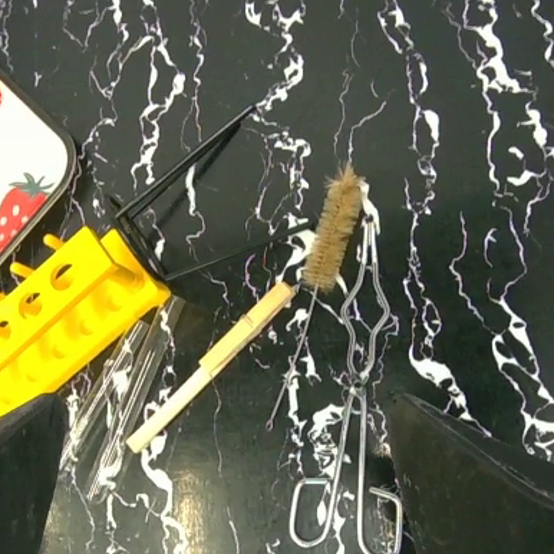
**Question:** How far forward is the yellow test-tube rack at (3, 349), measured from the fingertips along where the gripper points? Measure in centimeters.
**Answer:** 16.8 cm

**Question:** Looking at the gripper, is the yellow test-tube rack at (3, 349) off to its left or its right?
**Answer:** left

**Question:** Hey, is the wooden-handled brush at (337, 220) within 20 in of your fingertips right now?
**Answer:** yes

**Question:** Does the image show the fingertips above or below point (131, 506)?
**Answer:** above

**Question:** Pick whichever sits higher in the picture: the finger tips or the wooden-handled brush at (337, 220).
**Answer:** the wooden-handled brush at (337, 220)

